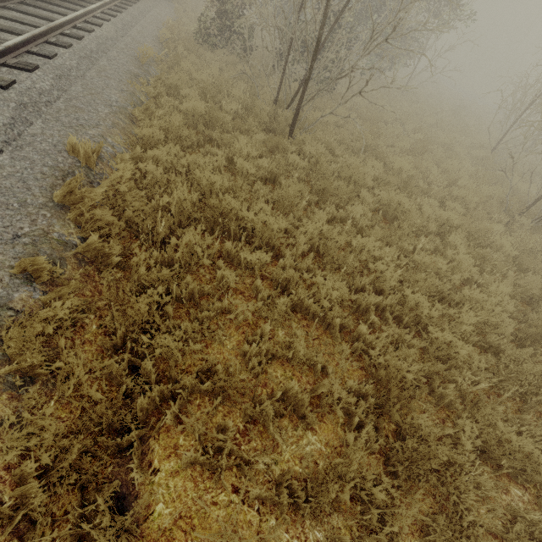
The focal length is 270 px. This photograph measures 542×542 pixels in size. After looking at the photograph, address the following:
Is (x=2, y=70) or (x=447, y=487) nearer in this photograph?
(x=447, y=487)

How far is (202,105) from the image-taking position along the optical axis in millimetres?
6625

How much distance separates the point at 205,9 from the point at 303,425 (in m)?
15.6

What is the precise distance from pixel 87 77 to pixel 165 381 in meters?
6.96

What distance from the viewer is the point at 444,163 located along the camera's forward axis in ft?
33.0

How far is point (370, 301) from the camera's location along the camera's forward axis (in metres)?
4.03

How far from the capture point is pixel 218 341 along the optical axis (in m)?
3.27

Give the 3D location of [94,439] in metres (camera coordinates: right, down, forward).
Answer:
(-1.55, 1.47, 2.38)

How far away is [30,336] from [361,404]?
3287 mm

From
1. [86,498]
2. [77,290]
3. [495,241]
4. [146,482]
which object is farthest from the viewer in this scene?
[495,241]

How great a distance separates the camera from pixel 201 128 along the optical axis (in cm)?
621

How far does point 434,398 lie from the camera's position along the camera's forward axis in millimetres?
3574

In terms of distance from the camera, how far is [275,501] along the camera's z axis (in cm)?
232

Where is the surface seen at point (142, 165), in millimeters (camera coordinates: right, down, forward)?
(-2097, -1723, 4430)

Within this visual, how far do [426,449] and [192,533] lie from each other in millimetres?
2185

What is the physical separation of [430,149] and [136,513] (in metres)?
12.3

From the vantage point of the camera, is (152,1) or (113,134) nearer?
(113,134)

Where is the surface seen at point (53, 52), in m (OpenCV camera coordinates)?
(-4.73, -4.77, 5.90)

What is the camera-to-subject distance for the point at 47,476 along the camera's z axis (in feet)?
6.70

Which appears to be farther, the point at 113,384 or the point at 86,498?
the point at 113,384

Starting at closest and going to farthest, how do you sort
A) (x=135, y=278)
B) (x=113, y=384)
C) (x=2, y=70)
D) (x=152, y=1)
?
(x=113, y=384)
(x=135, y=278)
(x=2, y=70)
(x=152, y=1)

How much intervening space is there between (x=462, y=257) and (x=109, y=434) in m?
5.99

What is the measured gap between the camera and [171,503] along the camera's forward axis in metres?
2.25
